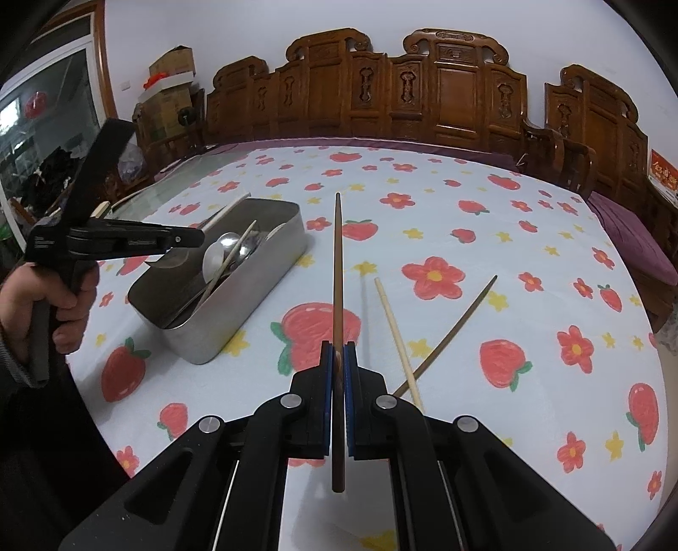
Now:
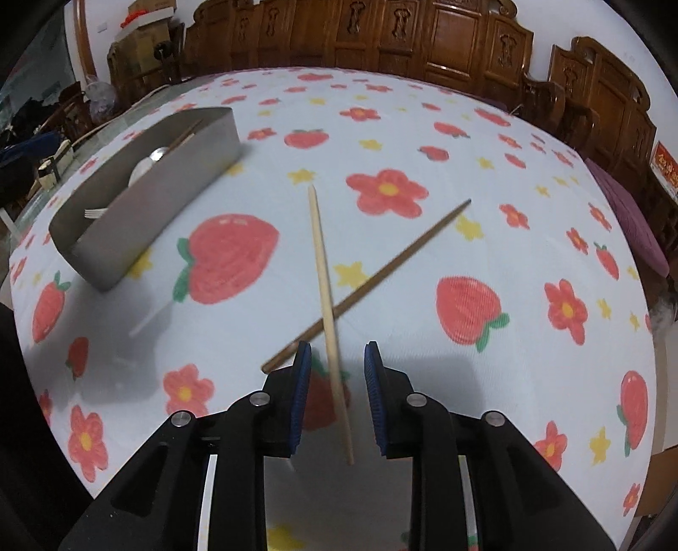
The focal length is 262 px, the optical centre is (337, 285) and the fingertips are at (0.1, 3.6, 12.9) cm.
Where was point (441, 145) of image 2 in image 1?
[468, 225]
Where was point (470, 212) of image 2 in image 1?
[497, 286]
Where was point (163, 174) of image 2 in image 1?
[251, 268]
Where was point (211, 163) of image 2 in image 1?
[287, 257]
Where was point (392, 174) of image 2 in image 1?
[435, 261]
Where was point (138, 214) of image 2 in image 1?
[232, 302]
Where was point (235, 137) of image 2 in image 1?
[303, 232]
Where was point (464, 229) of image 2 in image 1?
[494, 302]
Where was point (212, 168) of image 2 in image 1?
[287, 261]
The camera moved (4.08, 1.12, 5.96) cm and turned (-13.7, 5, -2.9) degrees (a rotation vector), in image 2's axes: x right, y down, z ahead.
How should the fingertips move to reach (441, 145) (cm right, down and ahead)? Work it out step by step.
Match in image 1: (468, 225)
Lens distortion: too large to triangulate
Estimated depth ≈ 25.9 cm
Right of the camera ≈ 12.3 cm
Down from the camera ≈ -16.6 cm
Offset = (right, down, depth) - fingertips = (12.3, -16.6, 25.9) - (0.1, 3.6, 12.9) = (12.2, -20.2, 13.0) cm
Between the fingers? no
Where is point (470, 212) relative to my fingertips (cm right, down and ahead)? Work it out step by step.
Match in image 1: (497, 286)
Lens distortion: too large to triangulate
Estimated depth ≈ 19.5 cm
Right of the camera ≈ 11.3 cm
Down from the camera ≈ -6.3 cm
Offset = (right, down, depth) - fingertips = (11.3, -6.3, 19.5) - (0.1, 3.6, 12.9) = (11.2, -9.9, 6.6) cm
Between the fingers? no
